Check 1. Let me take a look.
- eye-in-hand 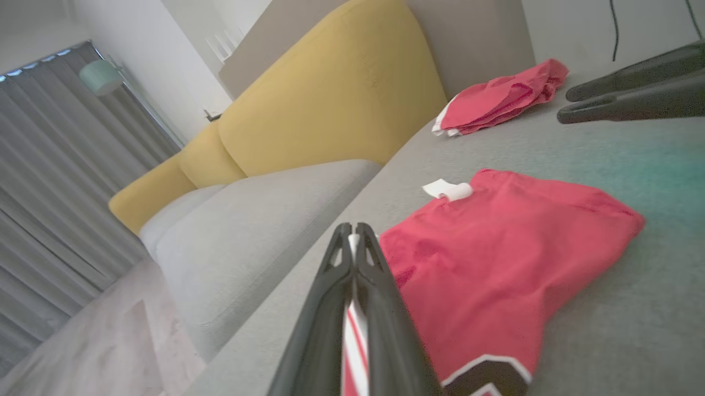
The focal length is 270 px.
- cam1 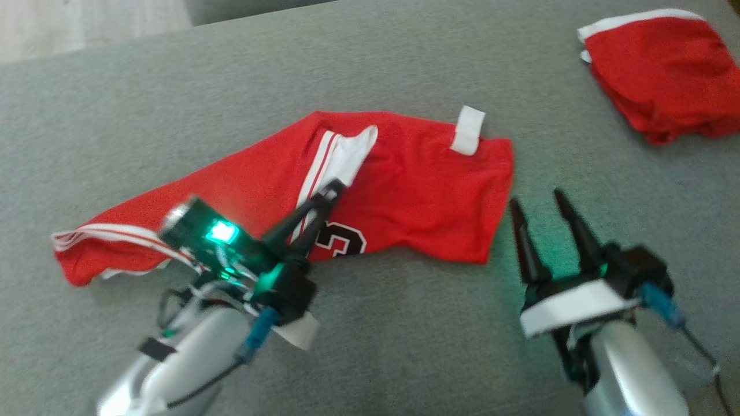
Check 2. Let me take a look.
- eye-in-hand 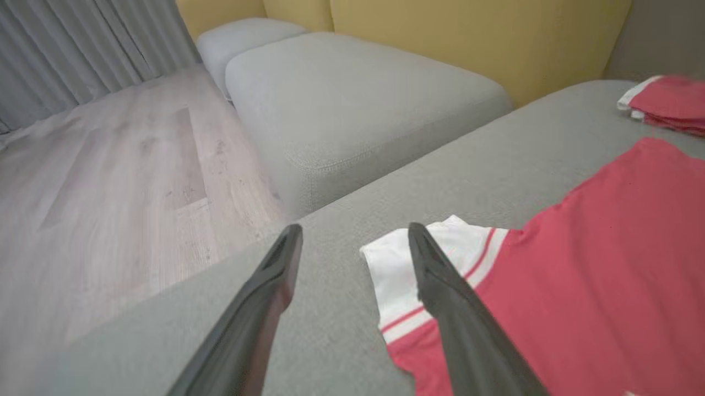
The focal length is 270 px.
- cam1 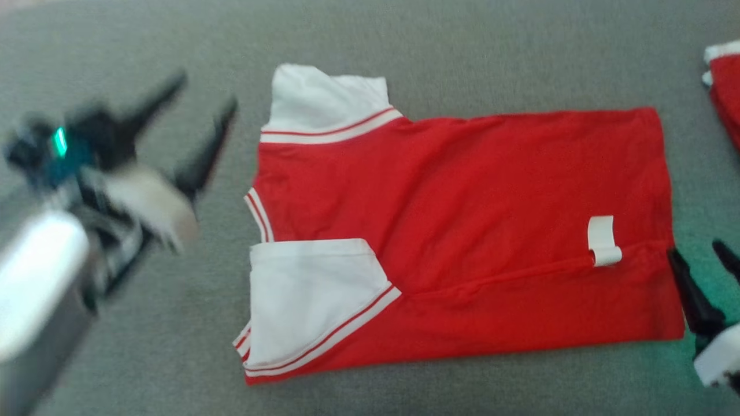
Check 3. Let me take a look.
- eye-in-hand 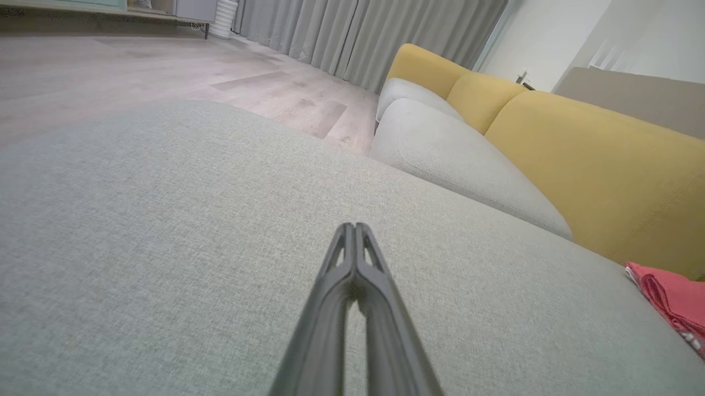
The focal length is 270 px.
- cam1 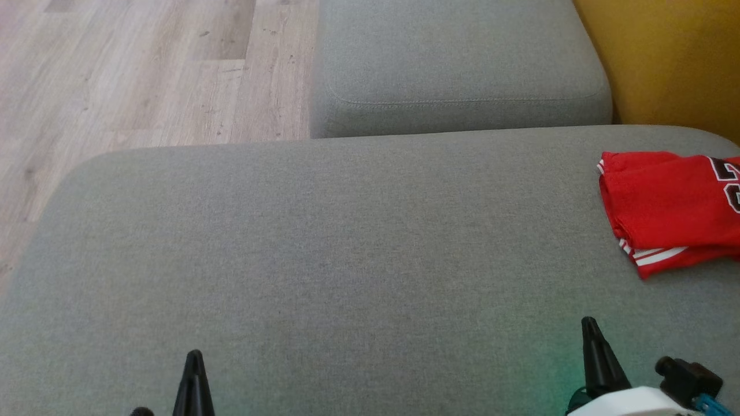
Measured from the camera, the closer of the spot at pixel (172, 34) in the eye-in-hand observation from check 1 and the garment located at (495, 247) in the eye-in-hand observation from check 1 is the garment located at (495, 247) in the eye-in-hand observation from check 1.
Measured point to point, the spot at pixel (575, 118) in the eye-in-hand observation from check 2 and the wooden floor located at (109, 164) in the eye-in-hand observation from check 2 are 189.9 cm apart.
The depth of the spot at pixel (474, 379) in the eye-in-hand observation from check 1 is 13.3 cm.
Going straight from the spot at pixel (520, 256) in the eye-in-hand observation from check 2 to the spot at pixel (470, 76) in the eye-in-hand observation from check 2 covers 57.1 cm.
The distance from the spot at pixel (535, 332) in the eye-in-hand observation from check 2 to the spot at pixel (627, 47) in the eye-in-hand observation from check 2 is 88.6 cm.
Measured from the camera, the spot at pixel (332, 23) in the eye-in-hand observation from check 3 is 305.6 cm away.
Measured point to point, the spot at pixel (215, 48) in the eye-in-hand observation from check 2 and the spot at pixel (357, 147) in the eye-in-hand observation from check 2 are 148.1 cm apart.
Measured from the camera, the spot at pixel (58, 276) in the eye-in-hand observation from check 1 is 233.5 cm away.
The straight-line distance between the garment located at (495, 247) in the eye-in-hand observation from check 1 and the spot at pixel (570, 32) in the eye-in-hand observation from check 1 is 91.7 cm.
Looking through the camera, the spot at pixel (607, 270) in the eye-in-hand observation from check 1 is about 15.7 cm away.
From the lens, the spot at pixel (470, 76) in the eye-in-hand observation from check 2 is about 64.5 cm away.
